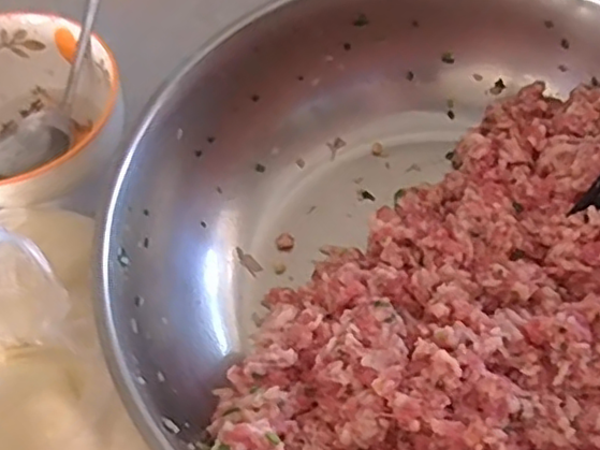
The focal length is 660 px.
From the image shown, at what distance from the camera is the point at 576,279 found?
30.3 centimetres

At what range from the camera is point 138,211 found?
1.058 feet

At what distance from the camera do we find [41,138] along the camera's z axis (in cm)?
39.4

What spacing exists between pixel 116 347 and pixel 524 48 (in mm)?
270

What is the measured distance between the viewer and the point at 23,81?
0.425 metres

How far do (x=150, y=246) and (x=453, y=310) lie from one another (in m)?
0.146

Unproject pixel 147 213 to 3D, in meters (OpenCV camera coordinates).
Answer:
(-0.069, -0.004, 0.330)

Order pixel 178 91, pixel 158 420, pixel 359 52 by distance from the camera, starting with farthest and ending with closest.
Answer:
pixel 359 52 → pixel 178 91 → pixel 158 420

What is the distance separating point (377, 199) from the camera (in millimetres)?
383

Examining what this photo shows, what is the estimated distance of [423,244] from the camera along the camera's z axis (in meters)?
0.329

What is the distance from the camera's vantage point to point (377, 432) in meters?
0.261

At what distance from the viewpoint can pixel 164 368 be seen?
30.0cm

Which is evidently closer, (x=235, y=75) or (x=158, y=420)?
(x=158, y=420)

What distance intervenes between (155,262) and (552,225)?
0.644 feet

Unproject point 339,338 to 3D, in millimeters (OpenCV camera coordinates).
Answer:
(18, 50, 287)

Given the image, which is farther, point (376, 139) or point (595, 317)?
point (376, 139)

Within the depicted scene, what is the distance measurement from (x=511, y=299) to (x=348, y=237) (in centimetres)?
10.8

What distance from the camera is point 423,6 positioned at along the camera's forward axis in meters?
0.374

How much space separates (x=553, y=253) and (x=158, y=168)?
19.5 centimetres

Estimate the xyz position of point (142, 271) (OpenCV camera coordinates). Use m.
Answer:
(-0.070, 0.023, 0.318)

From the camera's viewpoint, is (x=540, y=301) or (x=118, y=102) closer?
(x=540, y=301)

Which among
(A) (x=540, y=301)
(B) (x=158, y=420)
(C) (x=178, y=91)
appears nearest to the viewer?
(B) (x=158, y=420)

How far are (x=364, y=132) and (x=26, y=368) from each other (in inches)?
8.71
